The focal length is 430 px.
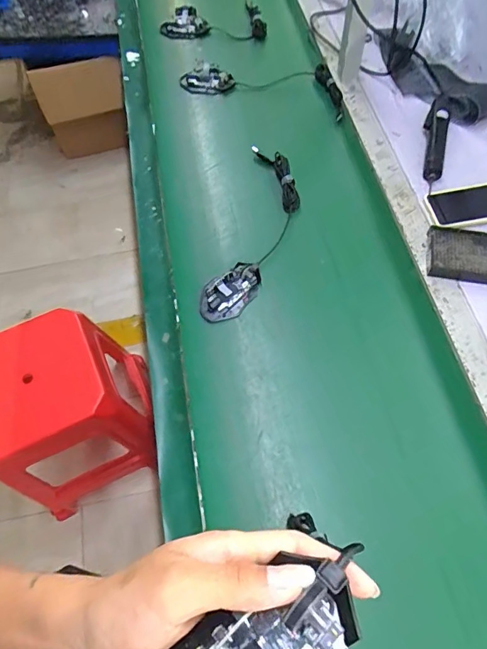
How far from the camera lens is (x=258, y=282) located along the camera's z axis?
701 mm

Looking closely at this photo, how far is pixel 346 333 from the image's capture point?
0.632 metres

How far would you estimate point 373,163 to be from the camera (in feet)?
2.659

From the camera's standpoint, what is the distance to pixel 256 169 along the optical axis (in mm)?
814

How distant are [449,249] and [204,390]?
45.6cm

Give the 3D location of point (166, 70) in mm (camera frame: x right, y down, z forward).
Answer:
(-170, -559, 957)

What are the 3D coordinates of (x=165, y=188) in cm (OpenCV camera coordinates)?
(-14.5, -25.1, 80.6)

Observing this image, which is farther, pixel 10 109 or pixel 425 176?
pixel 10 109

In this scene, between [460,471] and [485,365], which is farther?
[485,365]

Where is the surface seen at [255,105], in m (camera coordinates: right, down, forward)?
(0.023, -0.441, 0.877)

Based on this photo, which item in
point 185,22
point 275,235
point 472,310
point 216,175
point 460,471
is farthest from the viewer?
point 185,22

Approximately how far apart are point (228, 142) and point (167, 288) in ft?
1.116

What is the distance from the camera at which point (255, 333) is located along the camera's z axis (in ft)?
2.195

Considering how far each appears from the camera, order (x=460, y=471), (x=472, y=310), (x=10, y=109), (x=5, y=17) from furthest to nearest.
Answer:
(x=10, y=109) → (x=5, y=17) → (x=472, y=310) → (x=460, y=471)

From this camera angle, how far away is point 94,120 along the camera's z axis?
5.442ft

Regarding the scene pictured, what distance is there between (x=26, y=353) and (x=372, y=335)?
2.416 ft

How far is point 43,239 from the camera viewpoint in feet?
5.318

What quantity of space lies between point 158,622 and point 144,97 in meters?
0.977

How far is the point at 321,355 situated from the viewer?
0.624 m

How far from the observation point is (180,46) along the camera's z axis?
980mm

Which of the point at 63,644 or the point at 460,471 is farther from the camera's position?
the point at 460,471

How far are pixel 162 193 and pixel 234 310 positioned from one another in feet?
0.926

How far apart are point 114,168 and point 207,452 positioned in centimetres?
148.2
